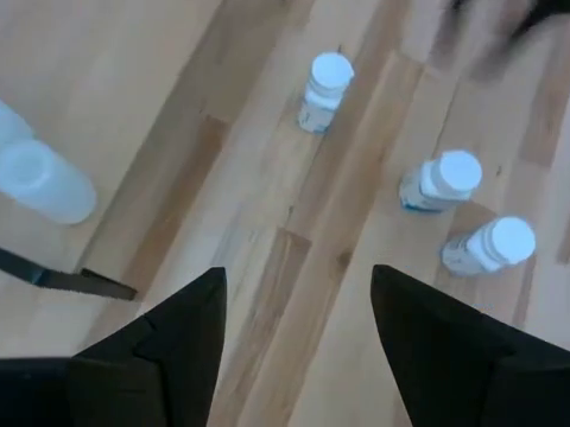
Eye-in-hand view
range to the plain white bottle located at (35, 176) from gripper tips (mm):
158
